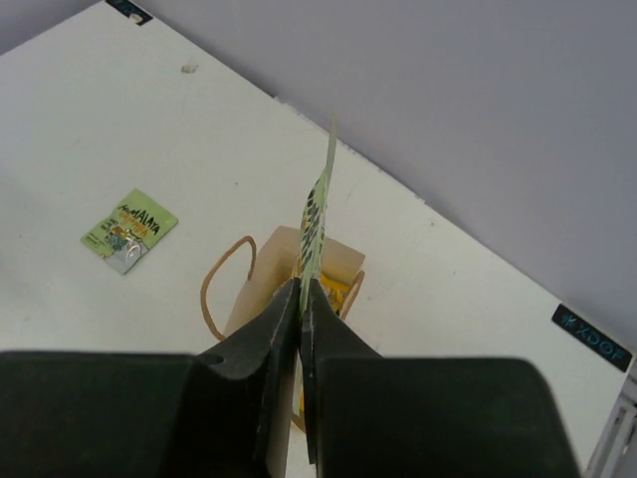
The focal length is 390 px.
**Question:** Width of the small green-white square snack pouch please. In cm, please. Answer in a sentence.
**Answer:** The estimated width of the small green-white square snack pouch is 10.6 cm.

**Question:** Estimate how far from the lens the small green-white square snack pouch is. In cm, please. Answer in a sentence.
**Answer:** Measured from the camera, the small green-white square snack pouch is 56.2 cm away.

